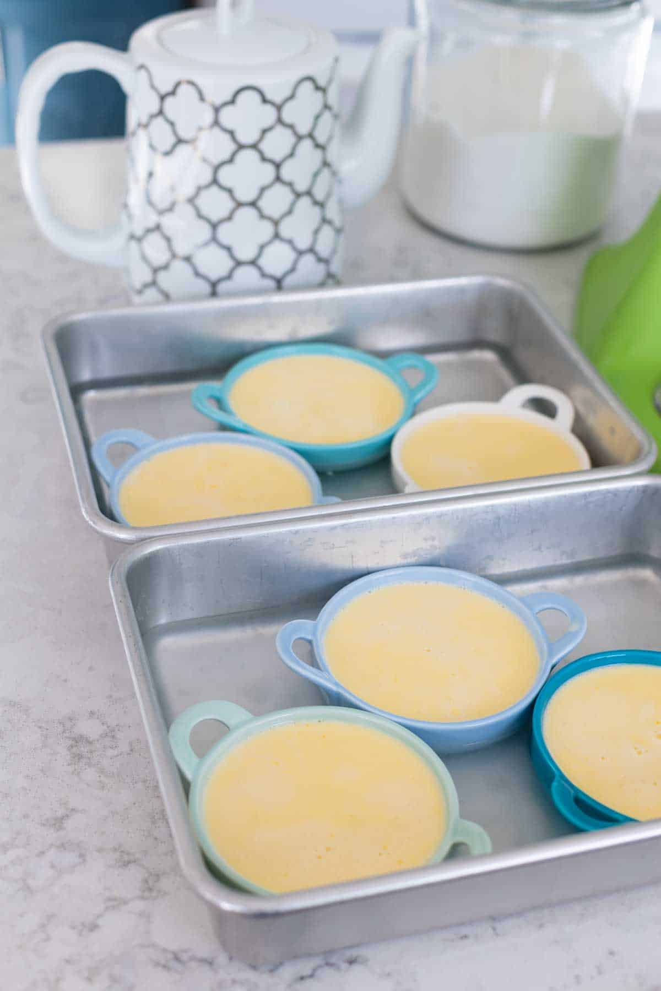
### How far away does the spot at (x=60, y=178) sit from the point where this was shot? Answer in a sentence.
Measured from the camera, the spot at (x=60, y=178) is 51.0 in away.

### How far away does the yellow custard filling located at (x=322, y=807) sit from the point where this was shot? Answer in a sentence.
Measured from the camera, the yellow custard filling located at (x=322, y=807) is 31.3 in away.

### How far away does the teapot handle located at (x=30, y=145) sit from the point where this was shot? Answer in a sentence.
Measured from the camera, the teapot handle located at (x=30, y=145) is 40.7 in away.

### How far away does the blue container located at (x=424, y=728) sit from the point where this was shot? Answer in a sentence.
Measured from the camera, the blue container located at (x=424, y=728) is 32.5 in away.

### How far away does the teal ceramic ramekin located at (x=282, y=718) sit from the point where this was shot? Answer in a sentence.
Measured from the camera, the teal ceramic ramekin located at (x=282, y=718) is 32.5 in away.

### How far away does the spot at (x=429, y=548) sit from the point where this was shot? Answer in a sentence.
Measured from the camera, the spot at (x=429, y=548) is 36.6 in away.

